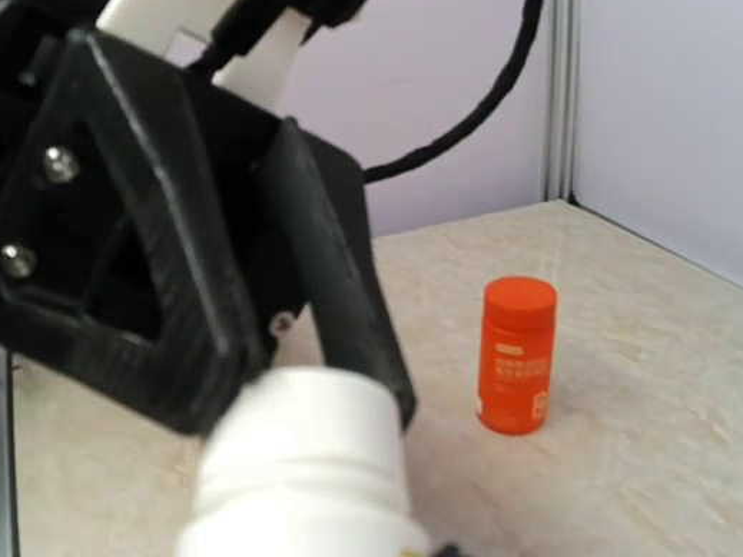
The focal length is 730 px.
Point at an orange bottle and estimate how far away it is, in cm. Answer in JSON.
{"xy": [516, 355], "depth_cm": 48.7}
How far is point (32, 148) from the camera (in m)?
0.135
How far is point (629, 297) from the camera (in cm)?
69.1
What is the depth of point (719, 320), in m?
0.631
